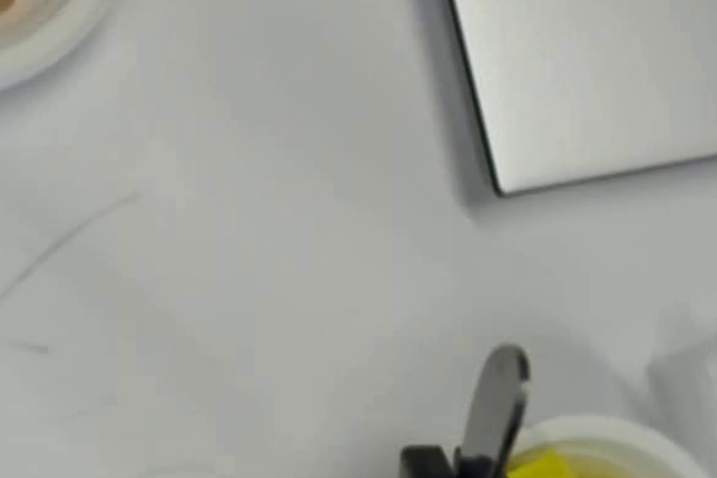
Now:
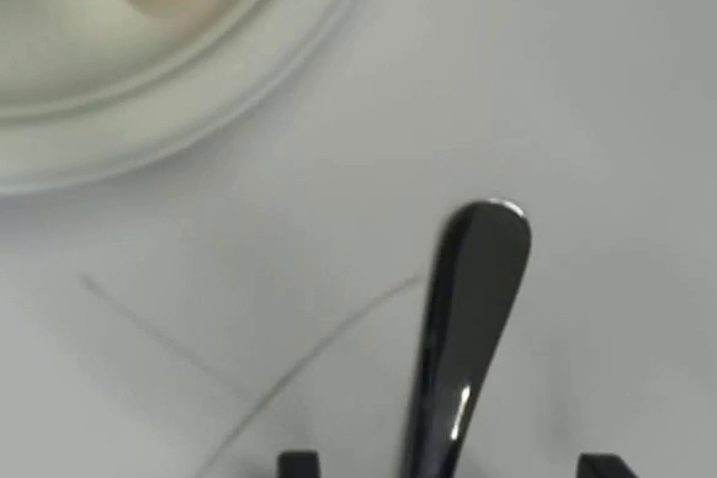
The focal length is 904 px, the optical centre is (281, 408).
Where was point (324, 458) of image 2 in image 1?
[78, 298]
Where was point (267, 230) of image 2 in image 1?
[46, 156]
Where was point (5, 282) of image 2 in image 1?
out of view
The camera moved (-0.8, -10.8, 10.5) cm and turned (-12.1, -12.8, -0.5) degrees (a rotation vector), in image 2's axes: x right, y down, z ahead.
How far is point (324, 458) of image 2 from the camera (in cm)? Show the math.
In image 1: (78, 298)
Lens distortion: small
Without the rotation = (78, 298) rotated by (12.1, 12.8, 0.5) degrees = (281, 100)
Parallax in y = 100 − 458 = -358 px
Pixels from centre = 100 − 408 = -308 px
Depth = (focal length × move down − pixels from centre × move ahead) ÷ parallax = (904 × (-10.8) − (-308) × 10.5) ÷ (-358) = (-9763.2 − (-3234)) ÷ (-358) = -6529.2 ÷ (-358) = 18.2 cm
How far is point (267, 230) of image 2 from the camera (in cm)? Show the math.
In image 1: (46, 156)
Lens distortion: small
Without the rotation = (46, 156) rotated by (12.1, 12.8, 0.5) degrees = (246, -55)
Parallax in y = -55 − 230 = -285 px
Pixels from centre = -55 − 408 = -463 px
Depth = (focal length × move down − pixels from centre × move ahead) ÷ parallax = (904 × (-10.8) − (-463) × 10.5) ÷ (-285) = (-9763.2 − (-4861.5)) ÷ (-285) = -4901.7 ÷ (-285) = 17.2 cm
